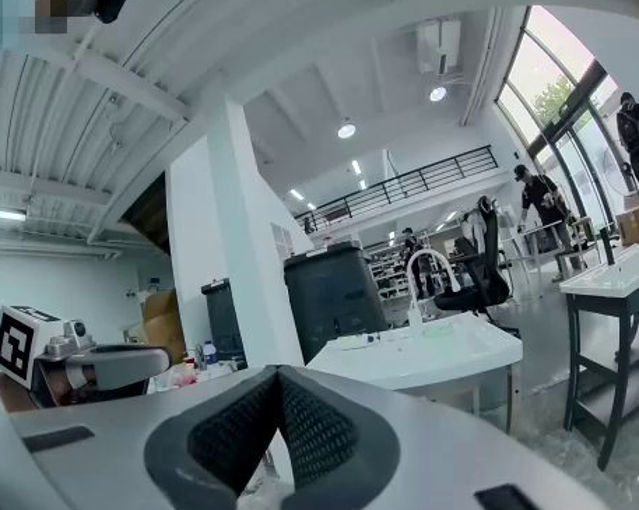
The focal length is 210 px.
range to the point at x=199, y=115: 1342 mm
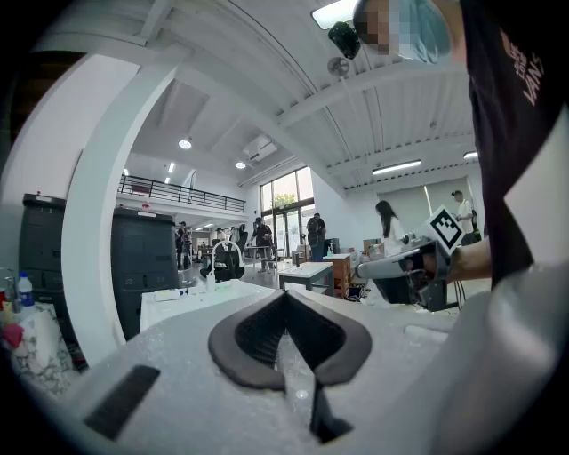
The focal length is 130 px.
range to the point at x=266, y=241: 3578 mm
